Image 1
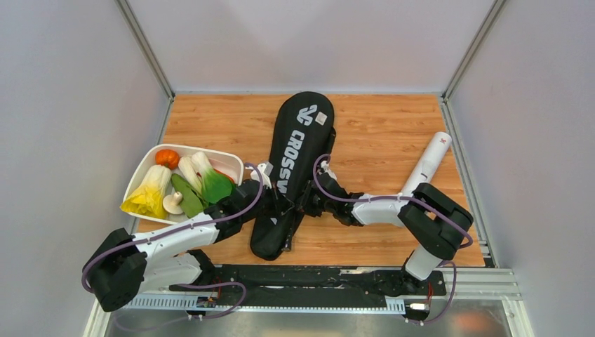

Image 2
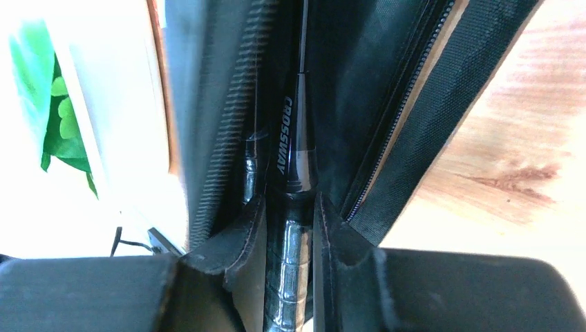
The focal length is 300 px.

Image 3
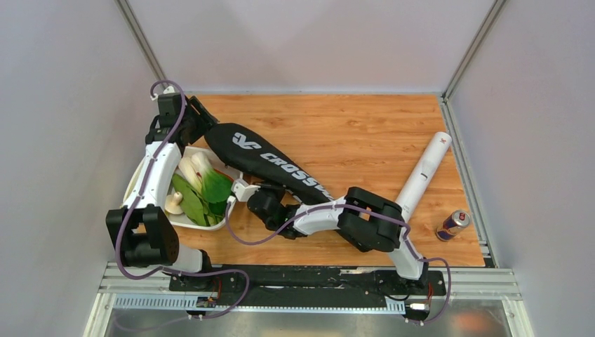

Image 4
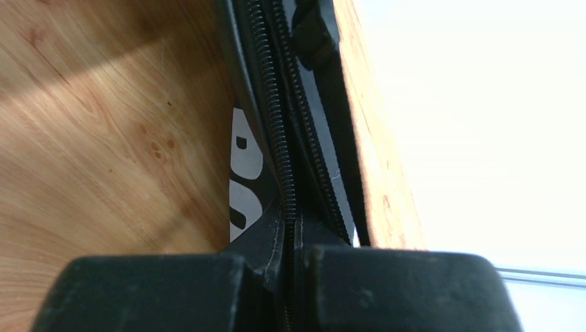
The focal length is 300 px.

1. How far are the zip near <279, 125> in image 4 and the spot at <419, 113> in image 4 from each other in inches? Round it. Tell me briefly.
It's about 21 inches.
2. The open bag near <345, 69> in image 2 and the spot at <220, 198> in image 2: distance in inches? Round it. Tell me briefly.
3 inches
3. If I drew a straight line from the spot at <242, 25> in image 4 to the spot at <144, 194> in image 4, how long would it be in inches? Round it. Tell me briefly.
Estimated: 4 inches.
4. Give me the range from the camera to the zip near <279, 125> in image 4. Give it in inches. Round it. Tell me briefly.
It's about 4 inches away.
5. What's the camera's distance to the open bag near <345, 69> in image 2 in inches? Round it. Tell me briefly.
That's 5 inches.
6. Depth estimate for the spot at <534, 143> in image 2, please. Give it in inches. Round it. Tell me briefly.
Somewhere near 4 inches.
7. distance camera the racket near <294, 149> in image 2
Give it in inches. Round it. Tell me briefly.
About 5 inches.
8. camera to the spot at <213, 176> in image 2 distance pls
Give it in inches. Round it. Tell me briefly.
It's about 4 inches away.
